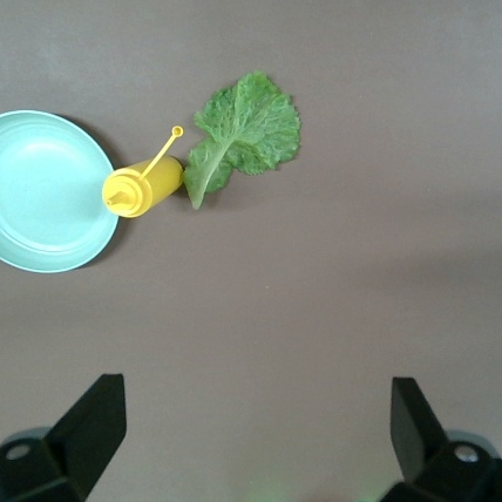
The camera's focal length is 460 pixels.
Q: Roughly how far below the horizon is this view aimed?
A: ~72°.
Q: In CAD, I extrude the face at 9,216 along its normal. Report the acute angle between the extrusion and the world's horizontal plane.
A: ~85°.
